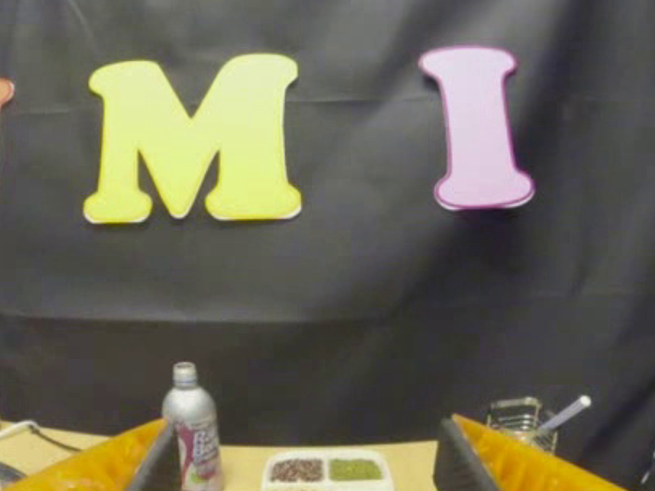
What is the distance between the camera and pixel (631, 398) (inches)?
Answer:
around 31.5 inches
Taking 20 inches as the threshold, is pixel (510, 227) beyond it from the camera?
Answer:
yes
Guess how far pixel (361, 253) is from the lens. (Unit: inches)
Answer:
around 31.6 inches
Estimate the true distance between pixel (631, 398) and pixel (510, 227). (Unit: inches)
Answer:
around 17.3 inches
Camera-to-pixel (377, 176) range (inches)?
Answer:
around 31.8 inches
the camera and pixel (372, 403) more than 20 inches apart?
Answer:
yes
Can you tell how far pixel (36, 221) is from the camera (inches)?
Answer:
around 30.7 inches
